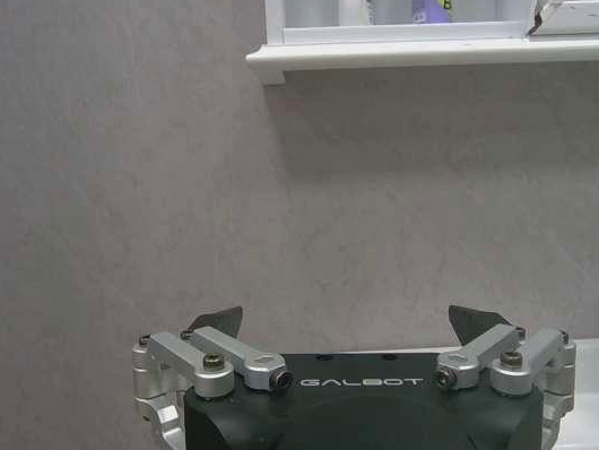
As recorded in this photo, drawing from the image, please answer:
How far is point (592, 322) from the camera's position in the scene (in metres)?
0.593

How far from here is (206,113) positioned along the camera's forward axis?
0.567 m

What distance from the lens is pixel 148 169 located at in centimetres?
58.2

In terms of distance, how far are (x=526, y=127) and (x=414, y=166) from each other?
0.505 ft

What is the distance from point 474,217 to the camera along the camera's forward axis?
0.575 metres

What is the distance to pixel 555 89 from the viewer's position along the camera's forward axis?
0.543m

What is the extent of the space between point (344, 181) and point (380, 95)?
0.119 metres

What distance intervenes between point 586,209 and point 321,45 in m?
0.413

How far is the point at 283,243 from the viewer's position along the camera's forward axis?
592mm

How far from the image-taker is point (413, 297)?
59.7 centimetres

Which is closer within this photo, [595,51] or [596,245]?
[595,51]

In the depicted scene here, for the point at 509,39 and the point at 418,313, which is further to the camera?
the point at 418,313

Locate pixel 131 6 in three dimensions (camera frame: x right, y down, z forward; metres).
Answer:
(-0.207, -0.271, 0.549)

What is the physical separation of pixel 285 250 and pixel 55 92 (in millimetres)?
354

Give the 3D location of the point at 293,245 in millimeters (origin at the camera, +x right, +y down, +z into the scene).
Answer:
(-7, 28, 592)

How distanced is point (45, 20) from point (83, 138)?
0.489 feet

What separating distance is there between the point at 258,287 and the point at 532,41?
0.436 m

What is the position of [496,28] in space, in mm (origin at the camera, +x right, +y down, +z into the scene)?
(207, -206, 445)

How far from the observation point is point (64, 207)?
594 mm

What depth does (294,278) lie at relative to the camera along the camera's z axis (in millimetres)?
599
